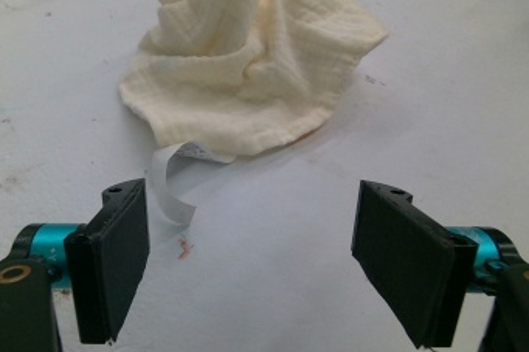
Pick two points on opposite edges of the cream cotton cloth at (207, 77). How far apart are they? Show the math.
True size ≈ 14.6 cm
Opposite edges: (124, 77), (345, 77)
Apparent size = 345 - 124 = 221 px
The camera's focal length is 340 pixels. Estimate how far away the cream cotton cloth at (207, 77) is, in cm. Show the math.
Depth = focal length · true size / apparent size = 340 · 14.6 / 221 = 22.5 cm
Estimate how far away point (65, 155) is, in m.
0.200
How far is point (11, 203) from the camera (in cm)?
17.9
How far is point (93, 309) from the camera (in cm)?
7.1
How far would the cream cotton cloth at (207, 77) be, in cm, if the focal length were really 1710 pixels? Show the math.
Depth = focal length · true size / apparent size = 1710 · 14.6 / 221 = 113.0 cm
